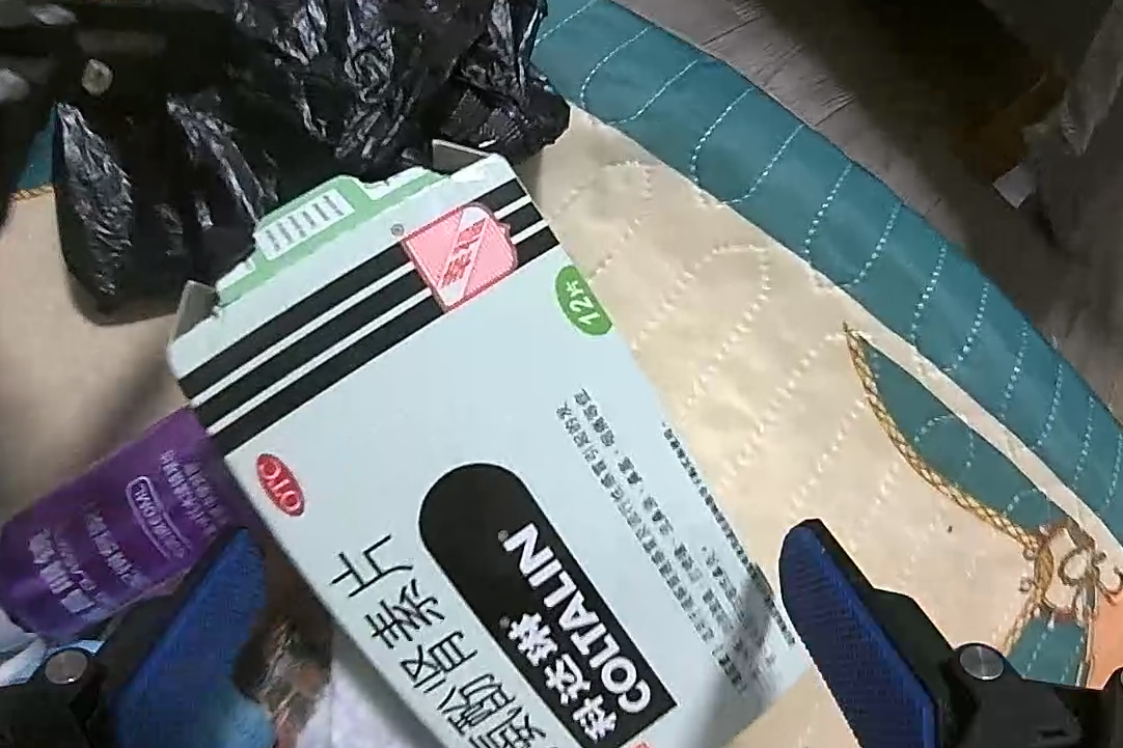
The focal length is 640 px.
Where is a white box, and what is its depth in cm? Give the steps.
Location: (413, 383)
Opposite edges: (323, 601), (650, 386)
Apparent size = sqrt((650 - 323)^2 + (601 - 386)^2) = 391 px
True size ≈ 6.8 cm
Distance = focal length * true size / apparent size = 640 * 6.8 / 391 = 11.1 cm
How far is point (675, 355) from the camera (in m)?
0.151
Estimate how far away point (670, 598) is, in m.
0.110
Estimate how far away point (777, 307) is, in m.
0.154
